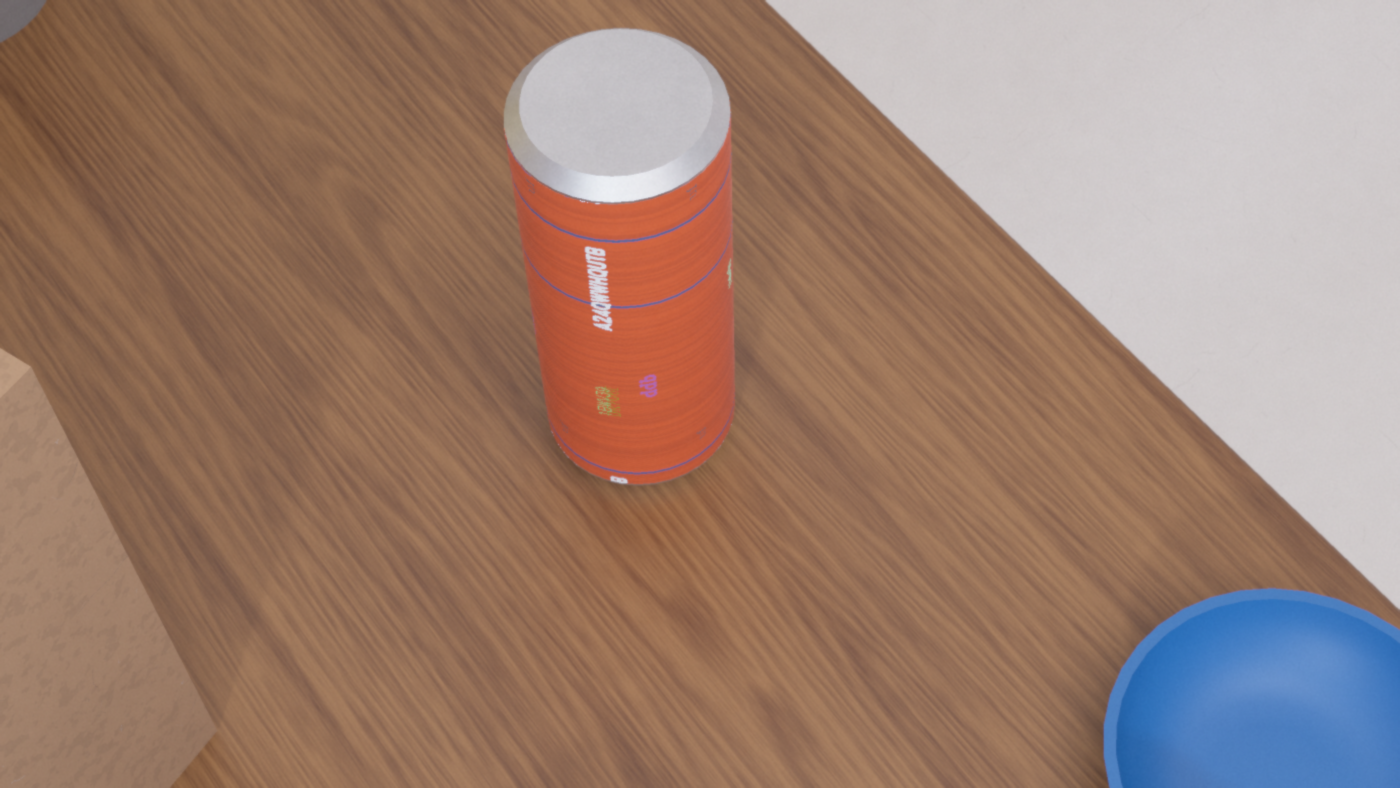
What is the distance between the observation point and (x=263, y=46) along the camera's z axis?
685mm

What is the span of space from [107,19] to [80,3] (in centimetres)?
1.2

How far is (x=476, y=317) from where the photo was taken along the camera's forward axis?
0.624 metres

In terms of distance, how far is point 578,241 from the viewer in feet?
1.629

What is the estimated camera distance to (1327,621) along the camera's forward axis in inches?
21.37

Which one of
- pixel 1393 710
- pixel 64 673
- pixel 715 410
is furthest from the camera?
pixel 715 410

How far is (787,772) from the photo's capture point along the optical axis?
54.4cm

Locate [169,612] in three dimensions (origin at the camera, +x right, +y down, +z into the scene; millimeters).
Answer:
(-143, 59, 573)

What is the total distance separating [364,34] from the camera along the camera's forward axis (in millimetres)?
687

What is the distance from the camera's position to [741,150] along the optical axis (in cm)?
65.7

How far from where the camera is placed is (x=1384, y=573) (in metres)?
1.575

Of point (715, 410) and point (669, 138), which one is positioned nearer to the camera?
point (669, 138)

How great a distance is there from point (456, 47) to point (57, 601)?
0.280m

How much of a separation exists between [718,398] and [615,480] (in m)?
0.039

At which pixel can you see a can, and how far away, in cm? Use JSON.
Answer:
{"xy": [628, 249], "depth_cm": 49.7}

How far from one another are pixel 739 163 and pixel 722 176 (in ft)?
0.512

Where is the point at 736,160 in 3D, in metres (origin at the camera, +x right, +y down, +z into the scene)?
(0.011, -0.072, 0.655)

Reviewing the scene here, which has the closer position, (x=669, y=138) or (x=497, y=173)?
(x=669, y=138)
